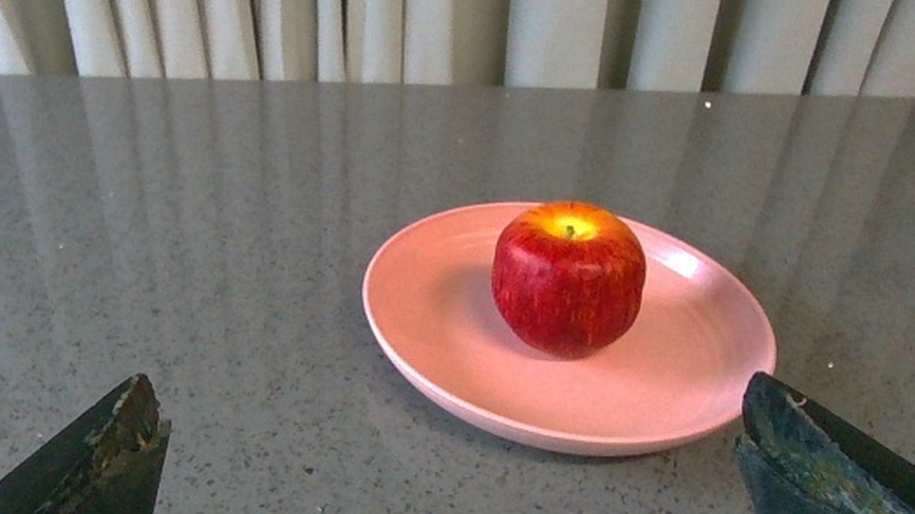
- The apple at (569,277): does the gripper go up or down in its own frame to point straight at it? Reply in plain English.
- To aim directly at the apple at (569,277), the end effector must shift, in its own frame, down.
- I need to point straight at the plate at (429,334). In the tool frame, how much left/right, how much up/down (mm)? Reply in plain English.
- In the gripper's own frame, pointing the fingers straight at the plate at (429,334) calls for a shift of 18mm to the right and 148mm down.
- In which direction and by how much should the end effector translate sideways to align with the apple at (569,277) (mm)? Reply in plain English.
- I need to move sideways to line up with the apple at (569,277), and the move is 75mm to the right.
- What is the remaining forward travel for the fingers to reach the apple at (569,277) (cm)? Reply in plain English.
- To be level with the apple at (569,277), the gripper must still advance 17.5cm.
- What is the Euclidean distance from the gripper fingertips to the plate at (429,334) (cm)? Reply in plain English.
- From the fingertips, the distance to the plate at (429,334) comes to 25.0cm.
